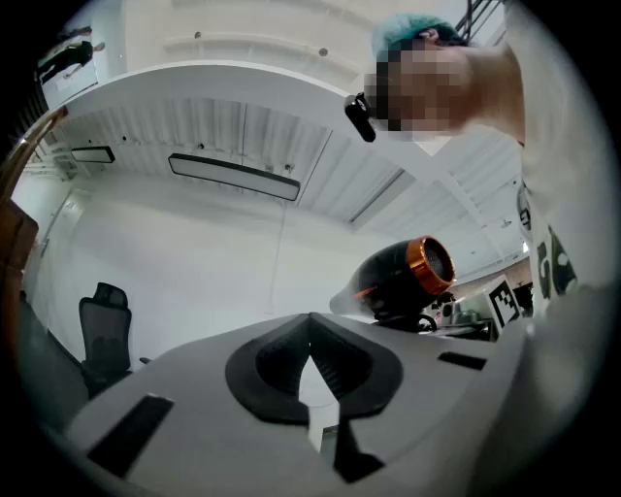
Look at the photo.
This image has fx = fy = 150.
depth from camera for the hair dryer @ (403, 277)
roughly 13.4 cm
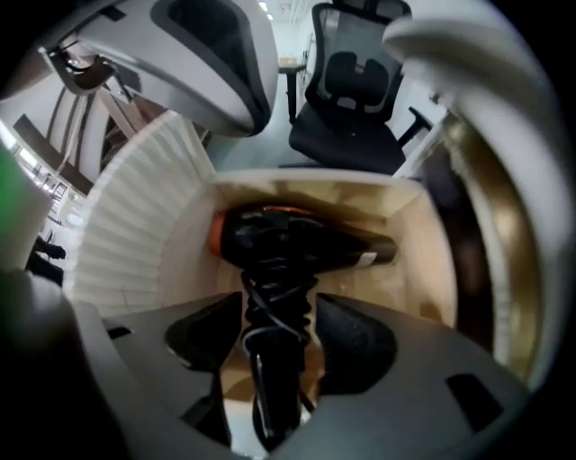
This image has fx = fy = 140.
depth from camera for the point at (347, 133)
roughly 47.1 cm
